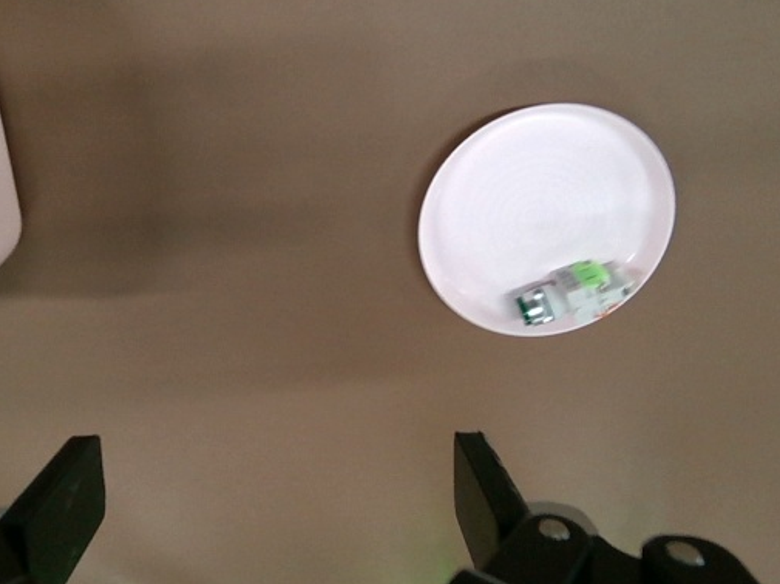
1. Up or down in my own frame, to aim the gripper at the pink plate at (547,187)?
up
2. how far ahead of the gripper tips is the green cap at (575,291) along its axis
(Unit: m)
0.273
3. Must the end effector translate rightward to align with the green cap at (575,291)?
yep
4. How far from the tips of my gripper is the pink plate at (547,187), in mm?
344
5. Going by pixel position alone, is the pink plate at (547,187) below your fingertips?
nope
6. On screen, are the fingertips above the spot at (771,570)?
yep
